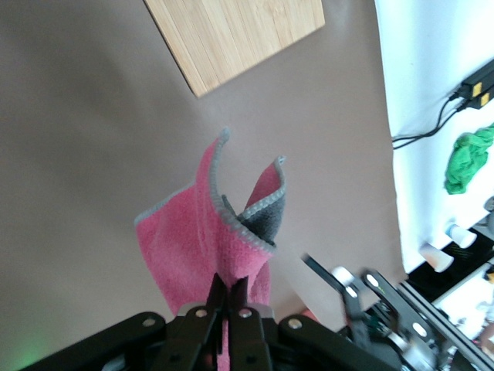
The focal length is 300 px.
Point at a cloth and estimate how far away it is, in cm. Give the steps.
Pixel: (468, 158)
Endpoints: (455, 193), (478, 129)
Apparent size = sqrt((478 - 455)^2 + (193 - 129)^2) = 68 px
Real size: about 19.9 cm
Distance = focal length * real size / apparent size = 300 * 19.9 / 68 = 87.8 cm
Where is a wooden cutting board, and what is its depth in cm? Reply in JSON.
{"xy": [217, 39], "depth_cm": 42.0}
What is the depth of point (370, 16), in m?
0.51
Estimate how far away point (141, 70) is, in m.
0.41
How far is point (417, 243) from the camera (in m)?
1.05
